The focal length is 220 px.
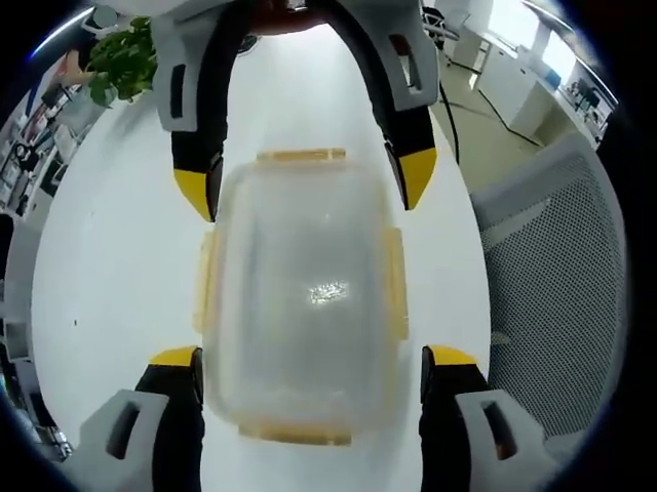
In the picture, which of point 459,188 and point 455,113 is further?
point 455,113

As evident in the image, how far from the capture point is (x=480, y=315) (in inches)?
6.46

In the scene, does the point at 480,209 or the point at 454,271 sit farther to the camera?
the point at 480,209

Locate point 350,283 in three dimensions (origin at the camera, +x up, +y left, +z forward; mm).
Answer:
(-30, -24, 182)

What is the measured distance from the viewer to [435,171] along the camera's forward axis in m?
0.218

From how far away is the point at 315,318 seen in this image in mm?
173

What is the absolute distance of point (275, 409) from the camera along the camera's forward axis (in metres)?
0.146

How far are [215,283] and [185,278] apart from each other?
38mm

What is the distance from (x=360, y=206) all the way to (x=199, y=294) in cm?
17.8

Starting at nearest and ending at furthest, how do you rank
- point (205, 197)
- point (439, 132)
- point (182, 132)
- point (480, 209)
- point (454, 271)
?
point (182, 132) → point (205, 197) → point (454, 271) → point (480, 209) → point (439, 132)

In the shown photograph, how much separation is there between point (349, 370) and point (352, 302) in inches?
2.28

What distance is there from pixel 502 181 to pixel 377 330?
0.679ft

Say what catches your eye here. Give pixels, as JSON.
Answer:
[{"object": "grey mesh chair", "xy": [554, 288]}, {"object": "clear plastic container", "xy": [303, 297]}, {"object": "green plant", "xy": [123, 63]}, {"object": "white table", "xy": [102, 267]}]

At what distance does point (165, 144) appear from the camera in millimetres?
262

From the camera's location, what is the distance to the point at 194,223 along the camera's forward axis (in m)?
0.207

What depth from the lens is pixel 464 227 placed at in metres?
0.195

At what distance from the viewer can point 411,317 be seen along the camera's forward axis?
16.9 centimetres

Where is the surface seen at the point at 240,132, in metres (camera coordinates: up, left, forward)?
(0.156, 0.110, 0.250)
